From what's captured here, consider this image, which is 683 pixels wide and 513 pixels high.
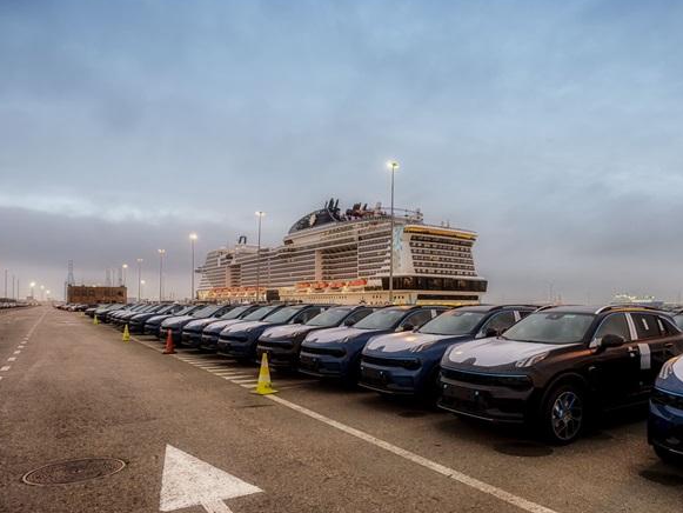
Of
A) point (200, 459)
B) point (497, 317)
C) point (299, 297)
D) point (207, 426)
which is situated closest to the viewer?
point (200, 459)

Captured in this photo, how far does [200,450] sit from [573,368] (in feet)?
13.9

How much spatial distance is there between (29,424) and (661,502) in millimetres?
7225

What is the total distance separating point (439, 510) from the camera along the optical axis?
3697 mm

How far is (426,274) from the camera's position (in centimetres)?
7484

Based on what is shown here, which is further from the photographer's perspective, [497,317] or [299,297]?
[299,297]

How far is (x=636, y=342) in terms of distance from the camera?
6.30m

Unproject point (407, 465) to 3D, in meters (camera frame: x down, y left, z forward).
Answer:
(2.06, -0.65, 4.82)

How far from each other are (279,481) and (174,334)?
14.9 meters

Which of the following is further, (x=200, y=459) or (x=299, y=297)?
(x=299, y=297)

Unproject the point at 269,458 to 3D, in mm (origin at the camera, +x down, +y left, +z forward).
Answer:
(2056, 696, 5207)

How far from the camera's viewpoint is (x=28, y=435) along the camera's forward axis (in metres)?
6.41

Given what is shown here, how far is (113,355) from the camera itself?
15144 mm

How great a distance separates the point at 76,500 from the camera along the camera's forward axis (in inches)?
168

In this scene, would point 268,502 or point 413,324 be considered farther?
point 413,324

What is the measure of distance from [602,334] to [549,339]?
697 mm

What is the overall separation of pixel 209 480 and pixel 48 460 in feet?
6.08

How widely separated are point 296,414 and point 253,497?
3129 mm

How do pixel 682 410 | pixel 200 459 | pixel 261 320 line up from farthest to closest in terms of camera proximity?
1. pixel 261 320
2. pixel 200 459
3. pixel 682 410

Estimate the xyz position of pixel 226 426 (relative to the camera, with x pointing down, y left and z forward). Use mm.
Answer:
(2171, 1406, 6627)

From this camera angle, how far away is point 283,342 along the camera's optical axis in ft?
35.7

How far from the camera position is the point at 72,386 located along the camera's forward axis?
981 cm

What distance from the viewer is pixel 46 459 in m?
5.43
